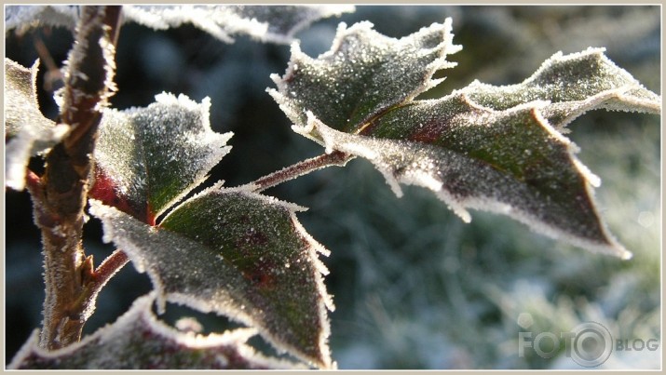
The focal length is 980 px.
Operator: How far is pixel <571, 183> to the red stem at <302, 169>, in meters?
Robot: Looks like 0.04 m.
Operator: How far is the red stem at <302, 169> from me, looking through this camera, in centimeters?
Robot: 14 cm from the camera.
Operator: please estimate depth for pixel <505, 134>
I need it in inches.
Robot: 5 in.
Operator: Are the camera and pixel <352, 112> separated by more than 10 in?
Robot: no
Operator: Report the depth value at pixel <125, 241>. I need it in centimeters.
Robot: Roughly 12 cm.
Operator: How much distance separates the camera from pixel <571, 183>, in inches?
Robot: Pixel <571, 183> sits about 4 in away.
